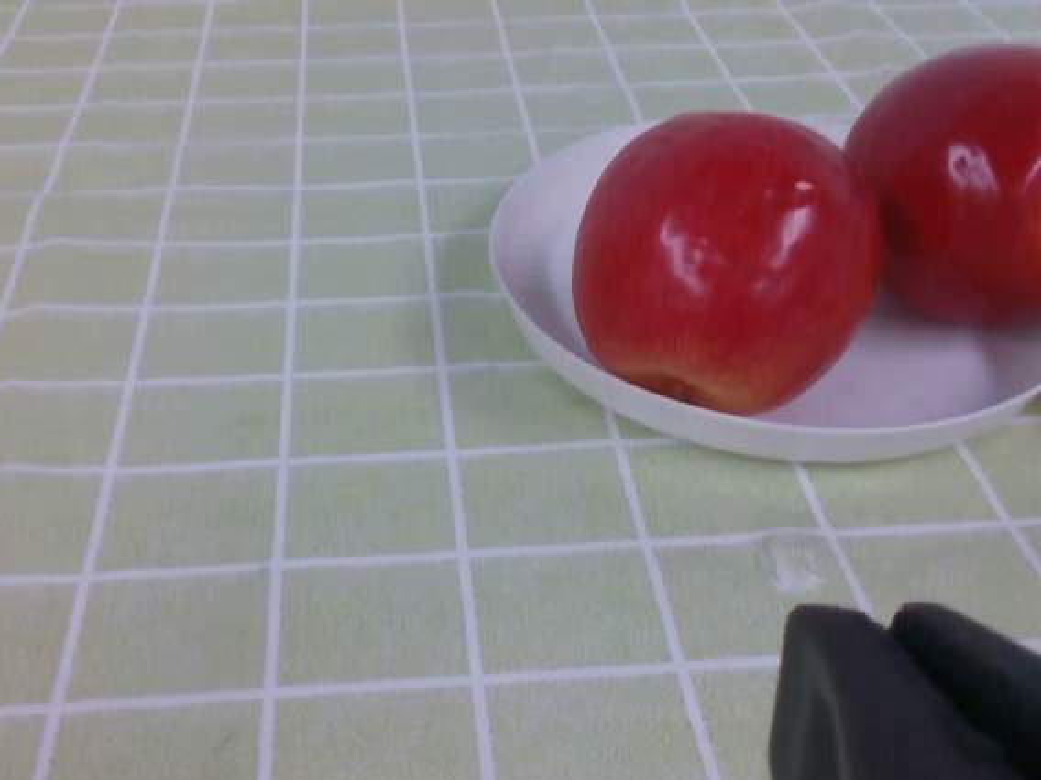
- Which way should the apple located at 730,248 slide to get farther from the centre of the photo, left or right?
- Right.
- A crop window starts centred on the image; to move it farther from the white plate located at 917,385, should it slide left or right?
- Left.
